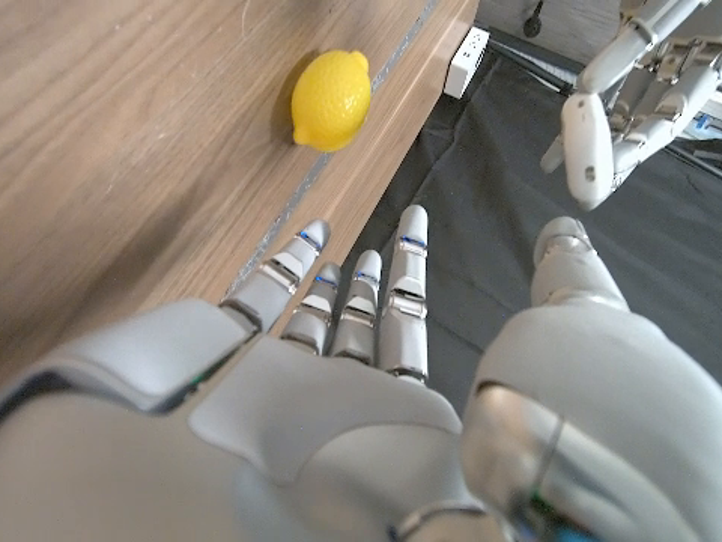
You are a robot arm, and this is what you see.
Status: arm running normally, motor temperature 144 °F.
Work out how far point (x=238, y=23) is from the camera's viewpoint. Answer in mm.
204
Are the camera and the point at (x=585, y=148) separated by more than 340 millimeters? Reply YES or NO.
NO.
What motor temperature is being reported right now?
The reported motor temperature is 144 °F.
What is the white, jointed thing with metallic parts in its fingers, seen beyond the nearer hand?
Another robotic hand
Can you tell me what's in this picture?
A grey robotic hand reaches beside a wooden surface with a lemon on it, while another robotic hand is visible at the upper right above dark fabric.
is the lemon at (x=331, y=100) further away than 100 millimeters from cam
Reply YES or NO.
YES.
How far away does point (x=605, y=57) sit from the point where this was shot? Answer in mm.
174
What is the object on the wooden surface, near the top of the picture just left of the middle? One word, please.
Lemon
